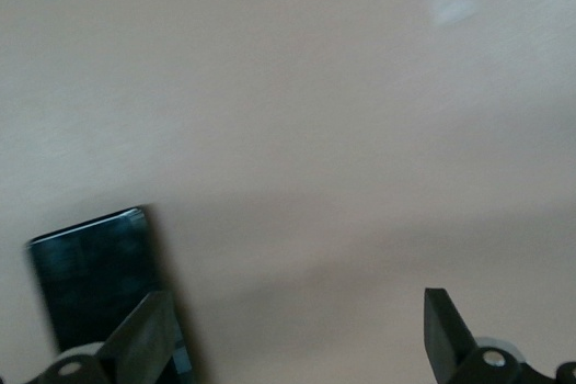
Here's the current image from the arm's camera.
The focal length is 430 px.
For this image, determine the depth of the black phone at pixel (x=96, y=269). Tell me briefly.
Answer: Depth: 24.6 cm.
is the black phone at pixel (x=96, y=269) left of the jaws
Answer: Yes
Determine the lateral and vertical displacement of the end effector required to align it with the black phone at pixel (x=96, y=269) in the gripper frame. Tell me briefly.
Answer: It's 12.5 cm left and 2.2 cm down.
